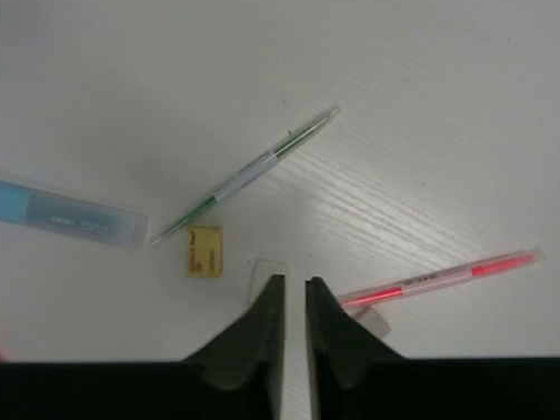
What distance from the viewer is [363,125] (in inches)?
11.42

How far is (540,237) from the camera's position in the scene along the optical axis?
0.288 m

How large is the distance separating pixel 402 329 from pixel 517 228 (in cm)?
10.4

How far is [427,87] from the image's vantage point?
28.8cm

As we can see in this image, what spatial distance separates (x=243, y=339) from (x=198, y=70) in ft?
0.789

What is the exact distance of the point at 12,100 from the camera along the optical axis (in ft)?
0.976

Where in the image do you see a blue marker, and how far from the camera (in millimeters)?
(50, 211), 288 millimeters

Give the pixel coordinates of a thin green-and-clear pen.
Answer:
(256, 171)

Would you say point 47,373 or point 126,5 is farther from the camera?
point 126,5

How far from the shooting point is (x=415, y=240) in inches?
11.45

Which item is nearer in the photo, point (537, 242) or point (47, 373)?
point (47, 373)

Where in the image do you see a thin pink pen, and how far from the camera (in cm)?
(439, 278), 28.8 cm

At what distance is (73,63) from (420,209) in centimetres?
25.0

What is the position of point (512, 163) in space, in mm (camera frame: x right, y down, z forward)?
(158, -31, 288)

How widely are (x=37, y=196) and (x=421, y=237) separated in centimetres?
25.5

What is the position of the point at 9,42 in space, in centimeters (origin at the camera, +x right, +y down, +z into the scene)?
(-17.8, -11.0, 29.7)

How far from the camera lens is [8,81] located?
0.297m

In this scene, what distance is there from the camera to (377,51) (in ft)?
0.948

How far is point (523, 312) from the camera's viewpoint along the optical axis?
0.290 m
